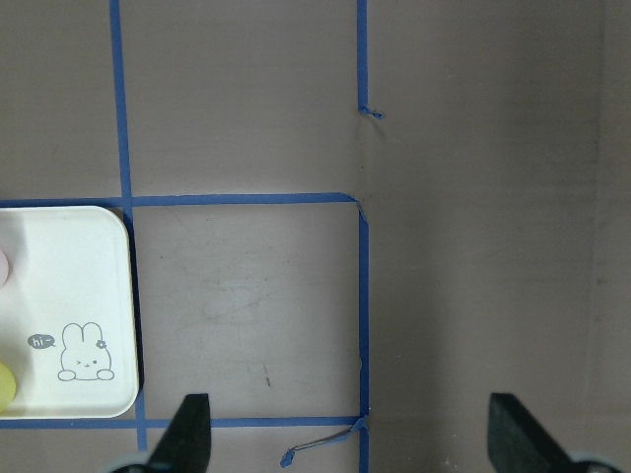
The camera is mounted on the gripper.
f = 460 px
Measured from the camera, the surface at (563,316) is 47.8 cm away.
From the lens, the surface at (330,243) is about 46.8 cm away.
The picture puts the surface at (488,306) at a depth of 47.6 cm.
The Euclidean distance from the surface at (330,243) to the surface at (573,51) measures 30.4 cm.
